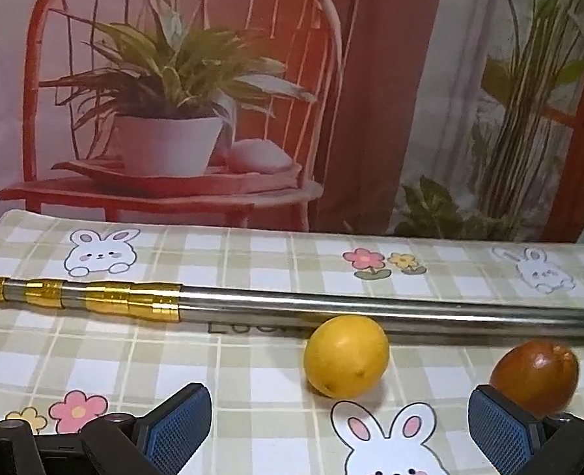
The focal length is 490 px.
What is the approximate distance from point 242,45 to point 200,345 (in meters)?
0.369

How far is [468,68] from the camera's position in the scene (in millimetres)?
600

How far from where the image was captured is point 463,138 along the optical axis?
656mm

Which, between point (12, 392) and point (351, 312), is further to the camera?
point (351, 312)

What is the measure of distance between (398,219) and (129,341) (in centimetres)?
47.9

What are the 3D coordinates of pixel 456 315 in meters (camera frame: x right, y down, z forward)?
(0.129, 0.061, 0.368)

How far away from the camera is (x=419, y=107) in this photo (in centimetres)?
62.4

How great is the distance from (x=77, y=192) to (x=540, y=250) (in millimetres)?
599

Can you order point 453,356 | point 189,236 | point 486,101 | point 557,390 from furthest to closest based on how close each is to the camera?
point 486,101 > point 189,236 > point 453,356 > point 557,390

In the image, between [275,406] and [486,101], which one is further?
[486,101]

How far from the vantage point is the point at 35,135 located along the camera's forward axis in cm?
56.7

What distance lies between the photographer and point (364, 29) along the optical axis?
561 mm

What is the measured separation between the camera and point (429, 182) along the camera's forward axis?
2.261ft

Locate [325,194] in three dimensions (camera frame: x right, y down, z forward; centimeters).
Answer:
(4.6, -6.0, 68.0)

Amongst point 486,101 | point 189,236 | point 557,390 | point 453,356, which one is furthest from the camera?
point 486,101

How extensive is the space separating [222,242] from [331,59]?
0.272 m

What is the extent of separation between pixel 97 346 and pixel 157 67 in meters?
0.357

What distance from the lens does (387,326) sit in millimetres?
365

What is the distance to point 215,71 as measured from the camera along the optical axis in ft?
1.859

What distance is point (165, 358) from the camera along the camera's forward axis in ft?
1.094

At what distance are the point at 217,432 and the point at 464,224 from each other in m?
0.566

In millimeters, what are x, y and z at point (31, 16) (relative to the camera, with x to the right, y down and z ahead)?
(-317, -268, 483)

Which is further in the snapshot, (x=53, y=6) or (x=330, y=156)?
(x=330, y=156)
